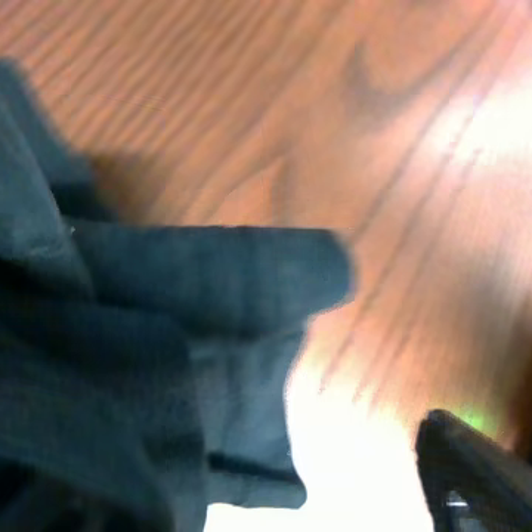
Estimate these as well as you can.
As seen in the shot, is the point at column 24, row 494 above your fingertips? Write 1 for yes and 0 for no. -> 0.
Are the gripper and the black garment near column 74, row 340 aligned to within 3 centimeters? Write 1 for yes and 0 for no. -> 0
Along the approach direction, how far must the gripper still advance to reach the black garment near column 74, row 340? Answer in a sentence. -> The forward distance from the fingertips along the tool axis to the black garment near column 74, row 340 is 3.4 centimeters.
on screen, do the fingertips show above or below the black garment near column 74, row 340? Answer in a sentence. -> In the photo, the fingertips are below the black garment near column 74, row 340.
